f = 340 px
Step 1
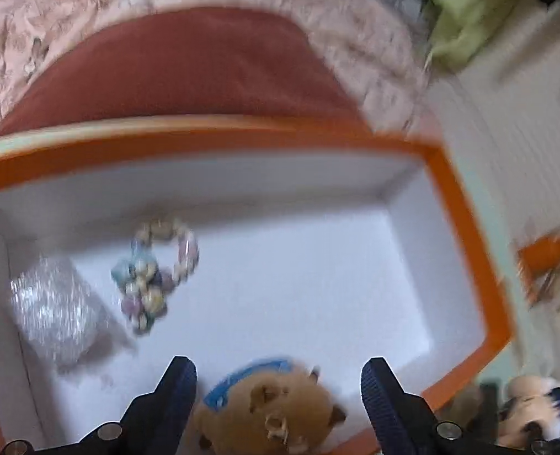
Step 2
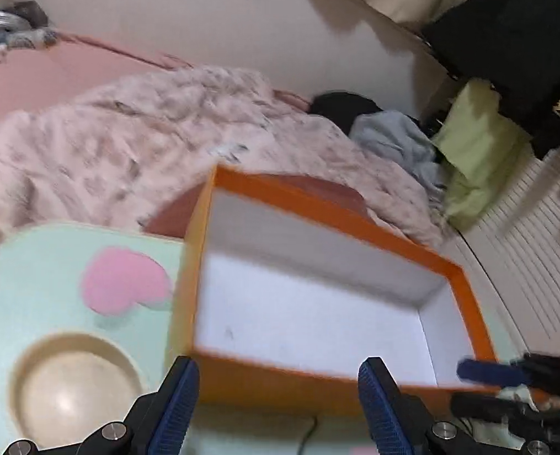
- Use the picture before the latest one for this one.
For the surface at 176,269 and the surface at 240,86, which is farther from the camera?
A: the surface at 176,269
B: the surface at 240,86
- B: the surface at 240,86
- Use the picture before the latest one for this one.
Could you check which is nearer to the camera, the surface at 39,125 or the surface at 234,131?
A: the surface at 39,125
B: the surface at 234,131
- B: the surface at 234,131
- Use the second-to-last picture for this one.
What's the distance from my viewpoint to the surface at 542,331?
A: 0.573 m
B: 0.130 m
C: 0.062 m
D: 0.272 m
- A: 0.573 m
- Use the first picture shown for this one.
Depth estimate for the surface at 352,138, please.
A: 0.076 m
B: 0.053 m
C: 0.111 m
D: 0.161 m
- D: 0.161 m
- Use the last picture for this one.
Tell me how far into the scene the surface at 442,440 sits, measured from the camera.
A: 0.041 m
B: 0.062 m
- B: 0.062 m
